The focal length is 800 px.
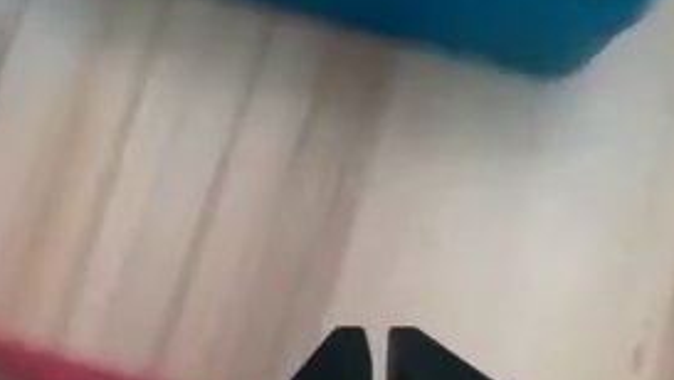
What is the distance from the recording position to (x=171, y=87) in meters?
0.294

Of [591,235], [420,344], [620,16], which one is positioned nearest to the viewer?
[420,344]

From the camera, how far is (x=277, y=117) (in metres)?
0.290

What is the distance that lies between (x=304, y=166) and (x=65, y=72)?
0.320ft

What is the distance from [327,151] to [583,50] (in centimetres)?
9.1

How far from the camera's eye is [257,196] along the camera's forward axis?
0.280m

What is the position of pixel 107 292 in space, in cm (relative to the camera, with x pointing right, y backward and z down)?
(-7.9, -26.9, 3.5)

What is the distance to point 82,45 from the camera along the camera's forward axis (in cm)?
30.0

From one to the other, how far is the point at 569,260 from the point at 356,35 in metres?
0.111

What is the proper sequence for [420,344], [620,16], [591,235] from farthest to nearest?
[591,235], [620,16], [420,344]

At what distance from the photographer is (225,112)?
0.290m

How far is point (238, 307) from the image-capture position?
10.52 inches

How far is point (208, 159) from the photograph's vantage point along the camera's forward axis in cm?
28.4

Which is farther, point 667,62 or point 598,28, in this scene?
point 667,62

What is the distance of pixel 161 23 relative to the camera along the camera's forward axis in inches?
11.93

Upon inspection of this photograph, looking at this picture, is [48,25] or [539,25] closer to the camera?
[539,25]

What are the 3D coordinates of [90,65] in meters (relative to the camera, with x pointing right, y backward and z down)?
(-0.092, -0.297, -0.046)

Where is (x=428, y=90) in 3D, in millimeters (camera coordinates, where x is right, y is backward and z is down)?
(32, -292, -36)

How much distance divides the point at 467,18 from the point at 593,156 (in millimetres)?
68

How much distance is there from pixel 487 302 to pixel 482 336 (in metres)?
0.012

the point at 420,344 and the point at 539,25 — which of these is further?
the point at 539,25

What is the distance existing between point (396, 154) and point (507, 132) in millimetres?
40

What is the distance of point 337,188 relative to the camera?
0.920 ft
